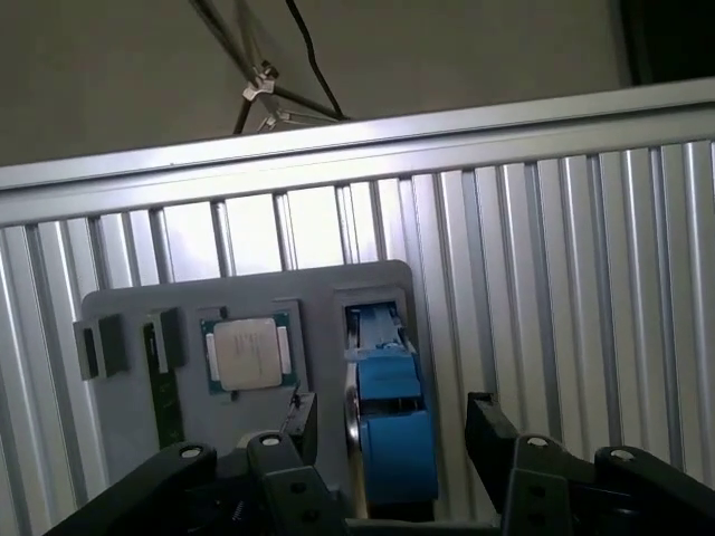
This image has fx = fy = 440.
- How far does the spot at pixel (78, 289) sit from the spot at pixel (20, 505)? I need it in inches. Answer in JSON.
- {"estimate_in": 5.8}
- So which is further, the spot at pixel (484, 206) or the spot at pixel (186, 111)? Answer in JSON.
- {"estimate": "spot at pixel (186, 111)"}
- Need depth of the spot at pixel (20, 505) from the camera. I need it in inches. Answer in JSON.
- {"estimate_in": 11.2}
